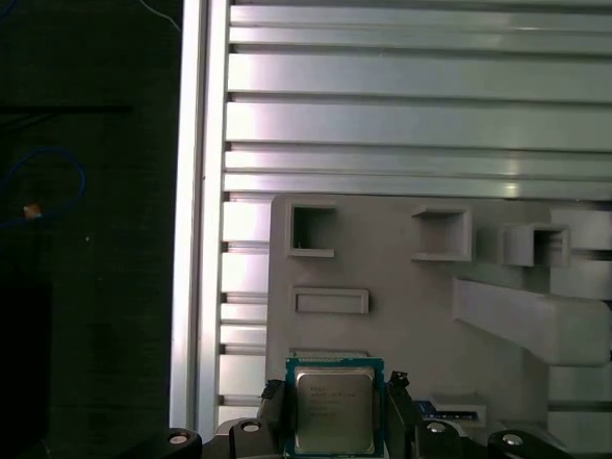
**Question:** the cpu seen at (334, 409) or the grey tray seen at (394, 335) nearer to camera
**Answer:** The cpu

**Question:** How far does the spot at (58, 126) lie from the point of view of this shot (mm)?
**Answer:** 1205 millimeters

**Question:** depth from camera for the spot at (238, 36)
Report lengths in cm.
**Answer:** 33.4 centimeters

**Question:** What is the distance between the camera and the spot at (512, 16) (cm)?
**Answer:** 33.2 centimeters

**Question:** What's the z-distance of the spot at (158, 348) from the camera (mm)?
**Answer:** 1162 millimeters

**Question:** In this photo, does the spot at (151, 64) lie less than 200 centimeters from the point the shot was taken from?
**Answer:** Yes

